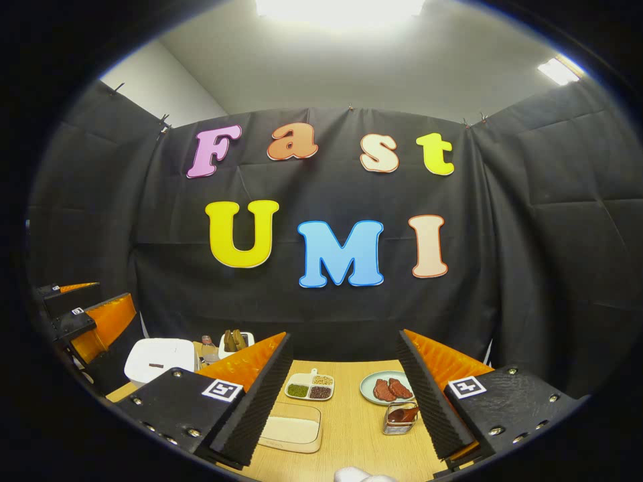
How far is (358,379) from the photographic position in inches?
23.56

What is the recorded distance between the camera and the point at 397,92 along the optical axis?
1580 millimetres

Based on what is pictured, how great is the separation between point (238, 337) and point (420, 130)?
1.379 meters

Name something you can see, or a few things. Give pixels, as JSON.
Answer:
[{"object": "wire chopstick holder", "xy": [400, 416]}]

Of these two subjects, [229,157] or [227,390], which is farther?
[229,157]

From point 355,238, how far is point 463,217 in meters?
0.545

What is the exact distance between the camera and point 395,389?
486 millimetres

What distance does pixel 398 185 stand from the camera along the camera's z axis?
35.87 inches

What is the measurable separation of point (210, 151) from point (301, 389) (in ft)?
3.964

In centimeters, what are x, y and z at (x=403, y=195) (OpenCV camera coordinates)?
(36.4, -23.3, 90.4)

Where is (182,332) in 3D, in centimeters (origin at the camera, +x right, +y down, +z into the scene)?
(-67.8, 47.8, 78.6)

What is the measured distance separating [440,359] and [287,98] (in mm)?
2596

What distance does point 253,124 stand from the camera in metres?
0.937

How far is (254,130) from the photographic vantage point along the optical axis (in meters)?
0.930

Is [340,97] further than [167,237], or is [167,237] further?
[340,97]

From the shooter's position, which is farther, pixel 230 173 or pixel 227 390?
pixel 230 173

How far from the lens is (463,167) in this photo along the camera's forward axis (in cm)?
90.9

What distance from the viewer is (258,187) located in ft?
2.874
